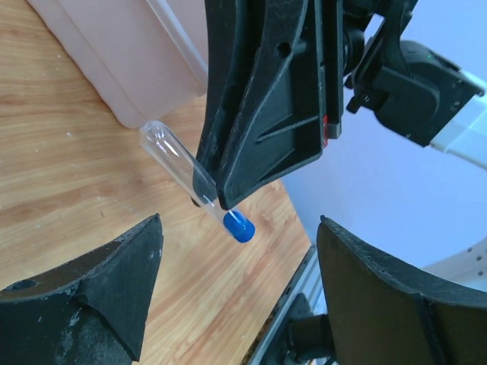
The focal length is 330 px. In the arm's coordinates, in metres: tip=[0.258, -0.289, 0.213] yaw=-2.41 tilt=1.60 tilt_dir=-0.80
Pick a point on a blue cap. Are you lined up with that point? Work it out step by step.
Blue cap: at (238, 224)
Spot straight below the gripper: (24, 317)
Error right in the image ≈ 0.010 m
Error up in the image ≈ 0.008 m
Image right, in the arm's axes = (cos(yaw), sin(yaw)) = (cos(-2.41), sin(-2.41)) = (-0.744, -0.668)
Image up, in the arm's axes = (-sin(yaw), cos(yaw)) = (0.668, -0.744)
Move = error right · image right + error up · image up = 0.010 · (-0.744, -0.668) + 0.008 · (0.668, -0.744) = (-0.002, -0.013) m
New position = tip + move = (0.258, -0.289) + (-0.002, -0.013) = (0.256, -0.302) m
Length of the move = √((-0.002)² + (-0.013)²) = 0.013 m
Lined up (within 0.02 m)? 0.013 < 0.02, so yes
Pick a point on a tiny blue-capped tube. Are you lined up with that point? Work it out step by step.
Tiny blue-capped tube: at (162, 144)
Spot straight below the gripper: (24, 317)
Error right in the image ≈ -0.050 m (measured parallel to the ground, though from here the point appears right of the landing spot)
Error up in the image ≈ 0.007 m
Image right, in the arm's axes = (cos(yaw), sin(yaw)) = (cos(-2.41), sin(-2.41)) = (-0.744, -0.668)
Image up, in the arm's axes = (-sin(yaw), cos(yaw)) = (0.668, -0.744)
Move = error right · image right + error up · image up = -0.050 · (-0.744, -0.668) + 0.007 · (0.668, -0.744) = (0.042, 0.028) m
New position = tip + move = (0.258, -0.289) + (0.042, 0.028) = (0.300, -0.261) m
Length of the move = √(0.042² + 0.028²) = 0.050 m
Lined up (within 0.02 m)? 0.050 ≥ 0.02, so no
